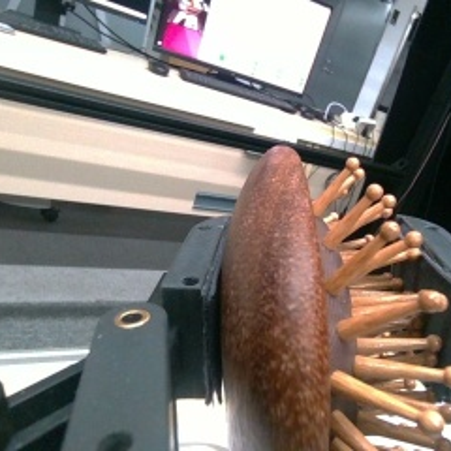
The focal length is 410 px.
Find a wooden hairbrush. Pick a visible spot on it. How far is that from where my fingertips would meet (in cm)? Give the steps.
Where the fingertips would meet: pixel (308, 252), depth ≈ 11.4 cm
Wooden hairbrush: pixel (348, 346), depth ≈ 8.5 cm
Forward = object depth - fingertip depth = 8.5 - 11.4 = -2.9 cm
Right of the fingertips ≈ 0.6 cm
Down from the fingertips ≈ 1.8 cm
Straight-line distance = sqrt(forward^2 + right^2 + down^2) = sqrt((-2.9)^2 + 0.6^2 + 1.8^2) = 3.5 cm
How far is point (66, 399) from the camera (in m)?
0.069
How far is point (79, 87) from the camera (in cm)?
106.2
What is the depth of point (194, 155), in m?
1.311
